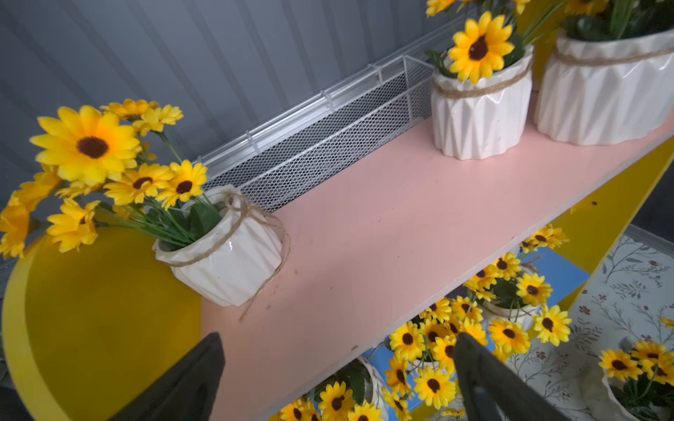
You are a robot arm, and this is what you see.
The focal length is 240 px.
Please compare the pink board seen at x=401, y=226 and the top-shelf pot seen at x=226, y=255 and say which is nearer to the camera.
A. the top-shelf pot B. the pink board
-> A
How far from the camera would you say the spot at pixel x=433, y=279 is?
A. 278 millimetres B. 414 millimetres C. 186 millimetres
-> C
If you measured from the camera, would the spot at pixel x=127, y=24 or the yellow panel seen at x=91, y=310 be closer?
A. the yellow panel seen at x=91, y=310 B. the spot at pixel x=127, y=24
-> A
